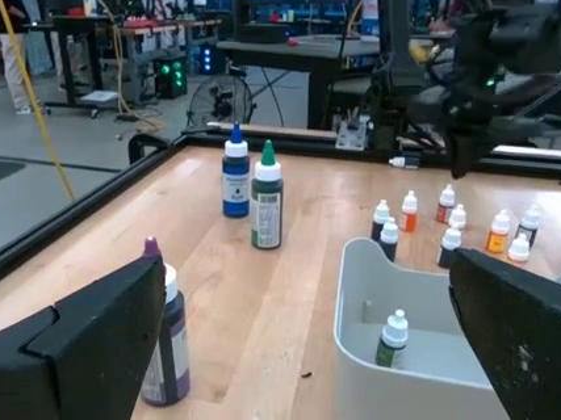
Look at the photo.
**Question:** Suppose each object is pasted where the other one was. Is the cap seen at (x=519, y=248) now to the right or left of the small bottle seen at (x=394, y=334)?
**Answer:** Left

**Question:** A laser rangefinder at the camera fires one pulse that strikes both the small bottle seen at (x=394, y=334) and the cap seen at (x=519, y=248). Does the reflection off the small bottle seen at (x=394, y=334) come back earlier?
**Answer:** Yes

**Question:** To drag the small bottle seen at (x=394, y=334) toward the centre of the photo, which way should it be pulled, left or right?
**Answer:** Left

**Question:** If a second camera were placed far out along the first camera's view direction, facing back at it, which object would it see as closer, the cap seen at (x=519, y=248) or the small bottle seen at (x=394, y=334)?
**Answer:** The cap

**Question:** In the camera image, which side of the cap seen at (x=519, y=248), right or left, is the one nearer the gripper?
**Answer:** Left

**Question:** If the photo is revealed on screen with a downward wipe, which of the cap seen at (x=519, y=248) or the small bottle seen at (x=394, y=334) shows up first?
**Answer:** The cap

